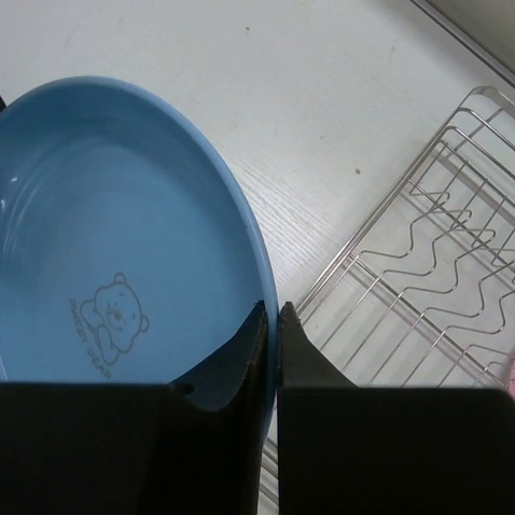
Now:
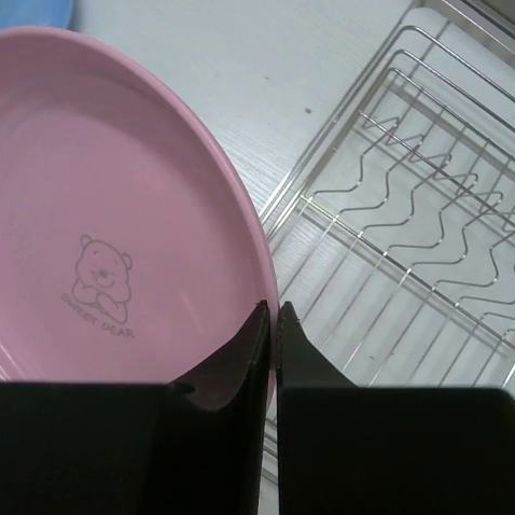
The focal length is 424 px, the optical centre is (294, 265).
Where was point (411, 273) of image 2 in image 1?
[442, 334]
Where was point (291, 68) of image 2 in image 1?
[345, 130]
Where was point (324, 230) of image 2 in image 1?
[364, 286]
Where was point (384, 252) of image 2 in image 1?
[419, 312]
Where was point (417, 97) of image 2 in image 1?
[461, 169]
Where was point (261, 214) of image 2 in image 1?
[306, 265]
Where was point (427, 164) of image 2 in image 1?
[464, 231]
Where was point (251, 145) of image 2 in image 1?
[303, 200]
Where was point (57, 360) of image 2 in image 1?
hidden
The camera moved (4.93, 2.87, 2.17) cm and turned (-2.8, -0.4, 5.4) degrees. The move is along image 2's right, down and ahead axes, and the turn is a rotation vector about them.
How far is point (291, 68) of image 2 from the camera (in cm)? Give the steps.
Same point in image 1: (345, 130)
Lens distortion: small
Corrected for the turn = (345, 130) rotated by (2.8, 0.4, -5.4) degrees = (335, 102)
Disparity in x = 335 - 291 = 44 px
Pixels from centre = 335 - 294 = 41 px
Depth = (focal length * move right - pixels from centre * move ahead) / disparity = (424 * 4.93 - 41 * 2.17) / 44 = (2090.32 - 88.97) / 44 = 2001.35 / 44 = 45.5 cm
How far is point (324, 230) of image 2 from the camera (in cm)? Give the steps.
Same point in image 1: (364, 286)
Lens distortion: small
Corrected for the turn = (364, 286) rotated by (2.8, 0.4, -5.4) degrees = (368, 258)
Disparity in x = 368 - 324 = 44 px
Pixels from centre = 368 - 294 = 74 px
Depth = (focal length * move right - pixels from centre * move ahead) / disparity = (424 * 4.93 - 74 * 2.17) / 44 = (2090.32 - 160.58) / 44 = 1929.74 / 44 = 43.9 cm
